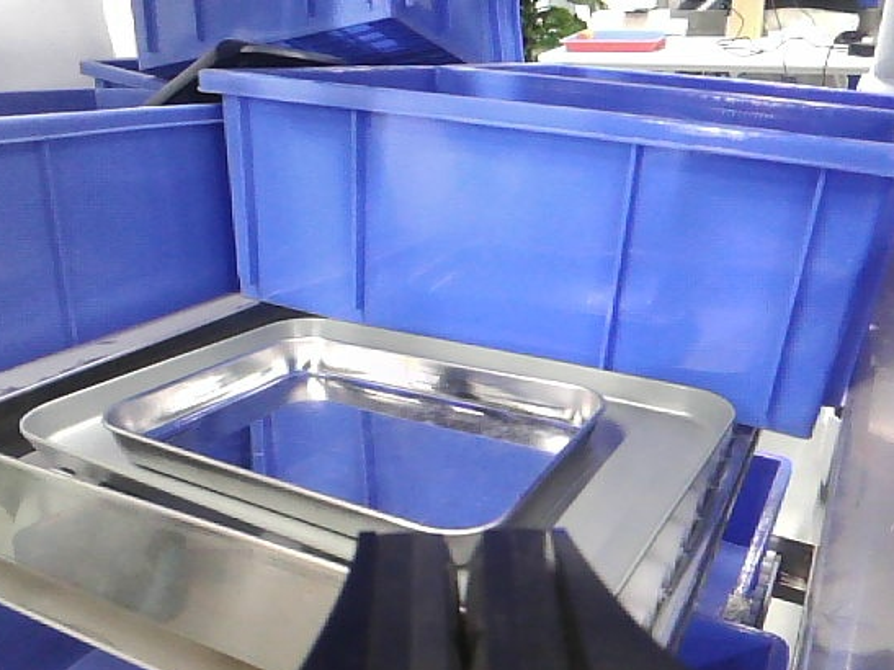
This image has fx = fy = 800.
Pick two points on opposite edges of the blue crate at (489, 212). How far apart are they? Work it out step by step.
Actual size ~ 44.5 cm
Edge pixels: (233, 172), (880, 273)
Size in pixels = sqrt((880 - 233)**2 + (273 - 172)**2) = 655 px
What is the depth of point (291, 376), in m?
0.552
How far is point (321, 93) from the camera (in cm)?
54.1
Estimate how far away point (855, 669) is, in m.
0.270
